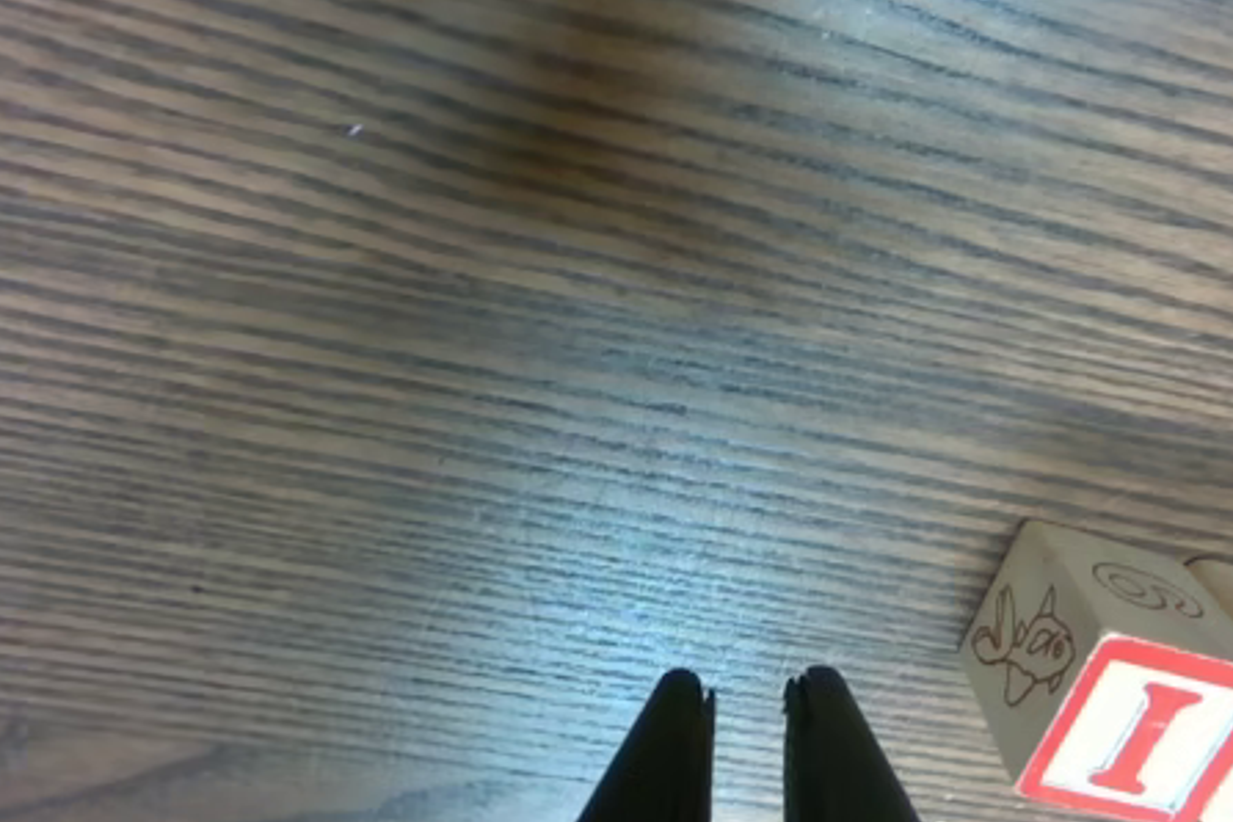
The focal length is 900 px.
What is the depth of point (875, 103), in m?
0.119
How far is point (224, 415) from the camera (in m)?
0.132
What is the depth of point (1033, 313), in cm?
13.2
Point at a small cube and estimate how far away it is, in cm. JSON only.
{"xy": [1129, 688], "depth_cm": 12.1}
